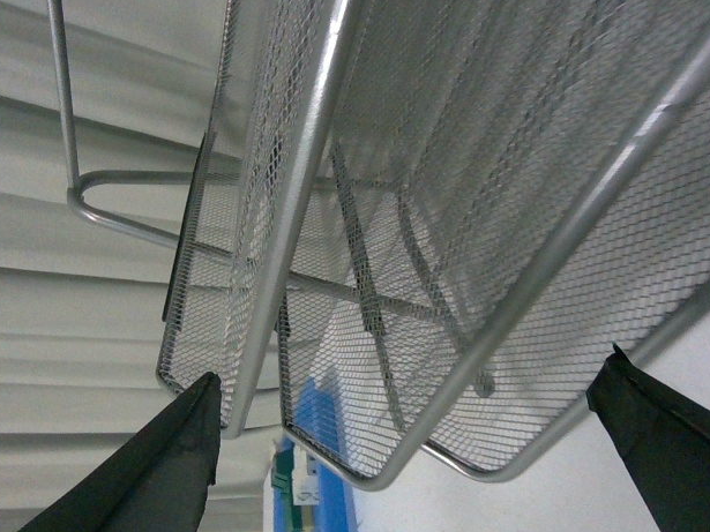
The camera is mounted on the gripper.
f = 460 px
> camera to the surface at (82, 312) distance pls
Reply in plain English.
The estimated depth of the surface at (82, 312) from the camera is 50.6 cm.
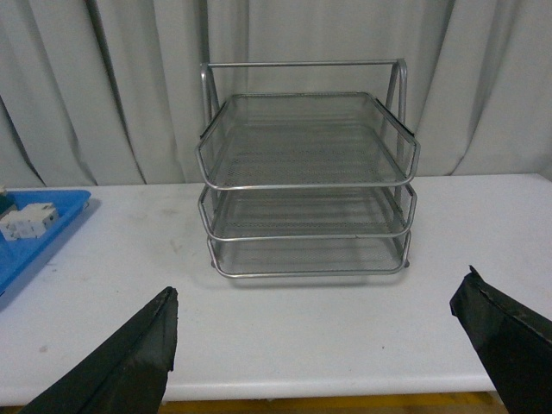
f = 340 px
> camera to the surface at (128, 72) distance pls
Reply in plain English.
The estimated depth of the surface at (128, 72) from the camera is 59.7 cm.
